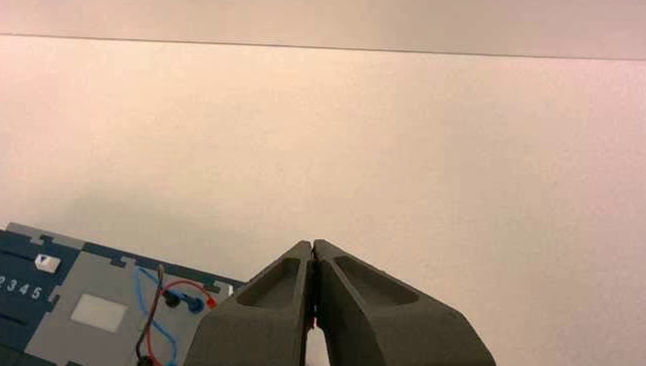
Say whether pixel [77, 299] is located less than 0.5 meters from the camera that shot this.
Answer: Yes
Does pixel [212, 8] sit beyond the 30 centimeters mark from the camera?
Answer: Yes
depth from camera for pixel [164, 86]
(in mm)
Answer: 637 millimeters
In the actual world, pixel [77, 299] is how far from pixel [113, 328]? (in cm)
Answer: 4.9 centimeters
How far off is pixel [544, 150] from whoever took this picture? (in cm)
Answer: 52.8 centimeters
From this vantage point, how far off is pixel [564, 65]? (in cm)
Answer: 60.2 centimeters
